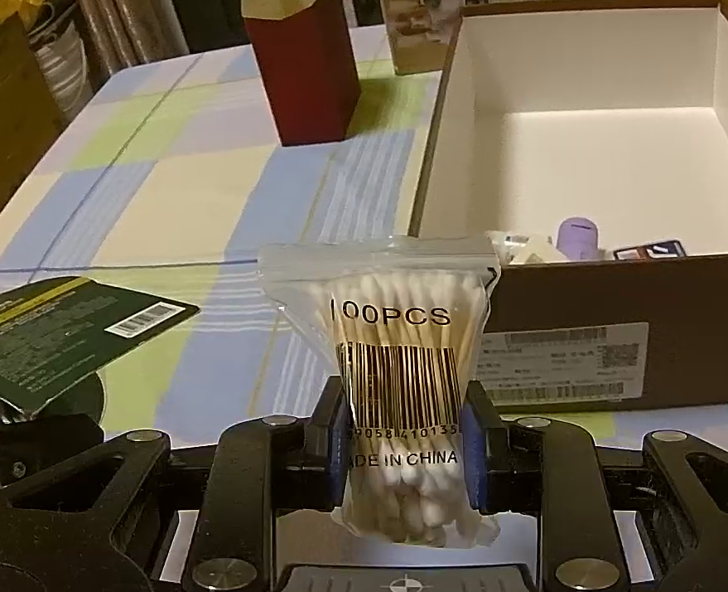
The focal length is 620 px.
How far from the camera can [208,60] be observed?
84.1 centimetres

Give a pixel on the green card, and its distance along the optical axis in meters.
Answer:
(51, 337), 0.206 meters

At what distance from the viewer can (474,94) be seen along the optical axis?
559 mm

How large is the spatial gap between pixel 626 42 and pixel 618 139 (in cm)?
9.1

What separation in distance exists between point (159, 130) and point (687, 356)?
0.642m

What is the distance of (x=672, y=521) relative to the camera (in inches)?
2.63

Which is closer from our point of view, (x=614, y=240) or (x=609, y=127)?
(x=614, y=240)

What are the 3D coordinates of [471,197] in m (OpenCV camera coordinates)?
(0.088, -0.080, 0.499)

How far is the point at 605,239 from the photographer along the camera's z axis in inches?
17.16

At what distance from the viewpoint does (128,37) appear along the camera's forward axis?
1671 mm

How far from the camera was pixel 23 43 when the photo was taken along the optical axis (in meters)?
1.335

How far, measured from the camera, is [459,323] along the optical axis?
0.114m

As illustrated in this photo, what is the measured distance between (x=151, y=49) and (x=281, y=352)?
166.4 centimetres

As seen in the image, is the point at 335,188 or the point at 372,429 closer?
the point at 372,429

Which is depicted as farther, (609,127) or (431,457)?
(609,127)

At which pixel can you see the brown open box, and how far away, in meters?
(697,337), 0.278 meters

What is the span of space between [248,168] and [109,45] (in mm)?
1395

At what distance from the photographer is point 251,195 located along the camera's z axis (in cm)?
57.4

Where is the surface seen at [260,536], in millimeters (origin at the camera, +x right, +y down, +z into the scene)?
(-12, 27, 66)
